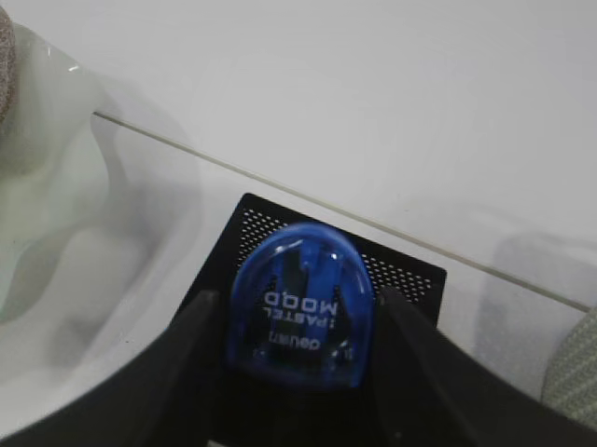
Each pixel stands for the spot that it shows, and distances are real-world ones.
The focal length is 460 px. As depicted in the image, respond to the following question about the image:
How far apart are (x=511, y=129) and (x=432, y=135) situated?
69 millimetres

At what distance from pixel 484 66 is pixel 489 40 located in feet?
0.143

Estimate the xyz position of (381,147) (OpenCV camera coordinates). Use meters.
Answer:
(0.059, -0.042, 0.330)

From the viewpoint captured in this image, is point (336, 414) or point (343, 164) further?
point (343, 164)

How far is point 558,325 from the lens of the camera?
0.267m

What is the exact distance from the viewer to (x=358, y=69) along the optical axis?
0.377 m

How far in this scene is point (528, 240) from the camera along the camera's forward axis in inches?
11.82

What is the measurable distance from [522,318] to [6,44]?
0.320m

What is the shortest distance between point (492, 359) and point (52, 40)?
1.204 ft

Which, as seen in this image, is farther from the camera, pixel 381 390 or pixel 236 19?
pixel 236 19

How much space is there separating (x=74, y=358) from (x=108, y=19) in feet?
0.891

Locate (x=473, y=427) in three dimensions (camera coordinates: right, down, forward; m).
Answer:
(0.024, 0.030, 0.063)

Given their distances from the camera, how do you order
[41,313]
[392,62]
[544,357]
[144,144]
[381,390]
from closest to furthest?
[381,390], [41,313], [544,357], [144,144], [392,62]

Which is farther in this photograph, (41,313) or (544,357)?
(544,357)

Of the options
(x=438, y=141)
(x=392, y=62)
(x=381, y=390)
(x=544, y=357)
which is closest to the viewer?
(x=381, y=390)

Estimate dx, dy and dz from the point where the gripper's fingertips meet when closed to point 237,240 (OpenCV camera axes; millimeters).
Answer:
(-19, -14, 26)

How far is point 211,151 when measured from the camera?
30.5cm

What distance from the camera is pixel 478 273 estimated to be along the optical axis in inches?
10.99

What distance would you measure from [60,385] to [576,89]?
1.456 feet

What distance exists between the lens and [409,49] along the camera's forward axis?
1.324ft

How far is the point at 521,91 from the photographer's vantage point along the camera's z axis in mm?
393

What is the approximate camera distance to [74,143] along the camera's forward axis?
23.1 centimetres

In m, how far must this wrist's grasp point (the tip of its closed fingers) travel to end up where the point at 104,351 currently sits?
0.142

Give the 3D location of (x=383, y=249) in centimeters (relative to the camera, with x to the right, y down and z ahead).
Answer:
(2.8, 1.5, 15.3)

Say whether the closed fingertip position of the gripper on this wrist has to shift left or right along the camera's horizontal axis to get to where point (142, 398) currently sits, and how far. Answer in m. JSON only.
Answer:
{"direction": "left", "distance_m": 0.023}

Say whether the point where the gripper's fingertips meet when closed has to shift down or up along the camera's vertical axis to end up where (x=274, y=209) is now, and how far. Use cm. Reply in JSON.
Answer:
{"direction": "up", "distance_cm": 2.4}

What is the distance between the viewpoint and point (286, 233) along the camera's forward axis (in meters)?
0.119
